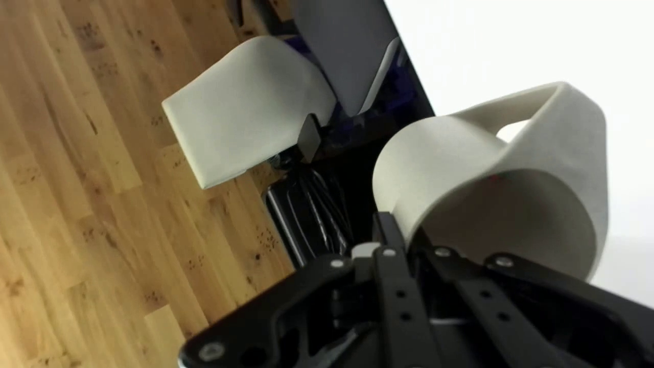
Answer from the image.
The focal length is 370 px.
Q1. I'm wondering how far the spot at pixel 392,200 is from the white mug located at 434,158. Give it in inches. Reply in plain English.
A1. The distance of the white mug located at 434,158 from the spot at pixel 392,200 is about 1.0in.

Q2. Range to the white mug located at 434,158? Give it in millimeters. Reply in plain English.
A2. The white mug located at 434,158 sits 160mm from the camera.

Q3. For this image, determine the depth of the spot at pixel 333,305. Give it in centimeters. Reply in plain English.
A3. The spot at pixel 333,305 sits 12.1cm from the camera.

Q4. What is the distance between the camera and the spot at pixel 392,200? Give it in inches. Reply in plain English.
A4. Looking through the camera, the spot at pixel 392,200 is about 6.6in away.

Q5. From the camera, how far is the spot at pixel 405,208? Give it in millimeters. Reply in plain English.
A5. The spot at pixel 405,208 appears at a camera distance of 153mm.

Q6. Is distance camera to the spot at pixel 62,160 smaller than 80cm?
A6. no

